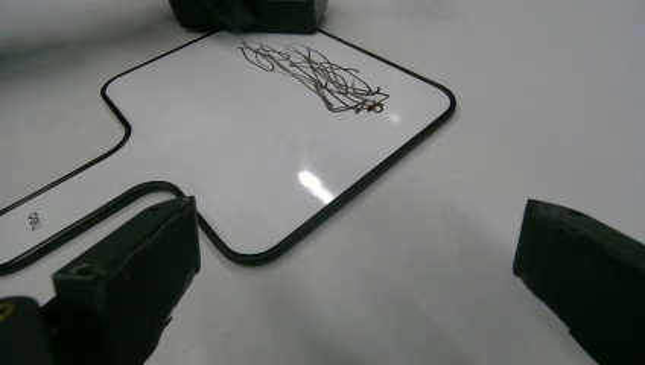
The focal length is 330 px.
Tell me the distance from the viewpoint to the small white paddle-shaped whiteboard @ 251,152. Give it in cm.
18.6

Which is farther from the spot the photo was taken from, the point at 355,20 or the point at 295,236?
point at 355,20

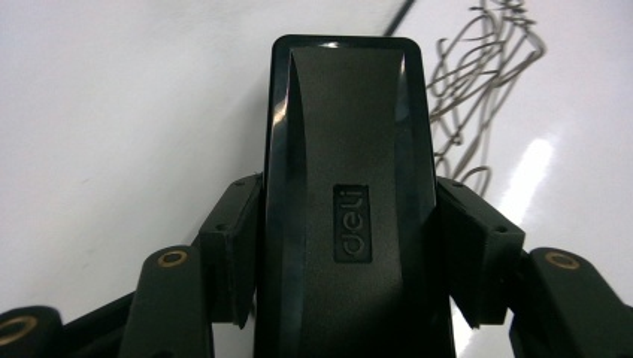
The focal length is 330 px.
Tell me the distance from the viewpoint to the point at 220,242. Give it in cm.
6.4

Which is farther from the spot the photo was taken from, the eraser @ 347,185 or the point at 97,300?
point at 97,300

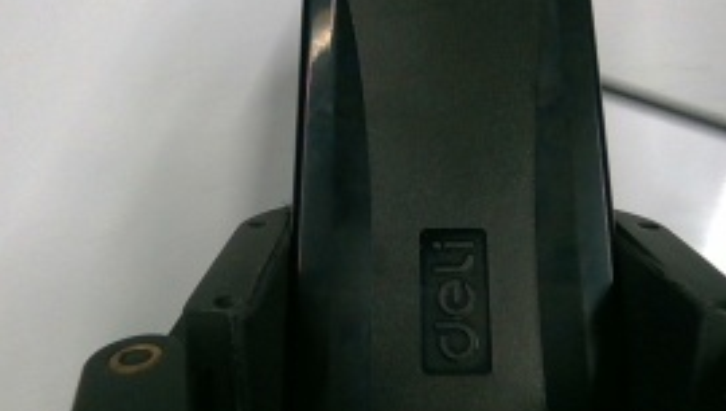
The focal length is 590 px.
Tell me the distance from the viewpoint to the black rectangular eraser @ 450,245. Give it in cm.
7.9

